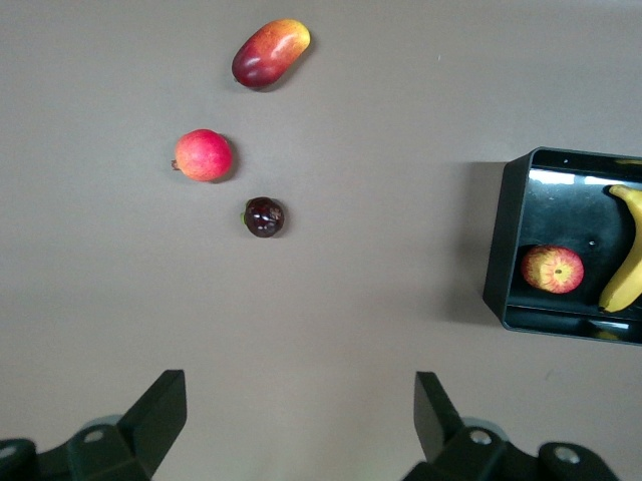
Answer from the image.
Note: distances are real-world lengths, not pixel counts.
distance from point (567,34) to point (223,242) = 60 cm
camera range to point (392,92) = 58 cm
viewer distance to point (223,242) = 62 cm
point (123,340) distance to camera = 66 cm
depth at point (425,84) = 58 cm
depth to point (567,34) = 56 cm
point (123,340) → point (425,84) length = 64 cm
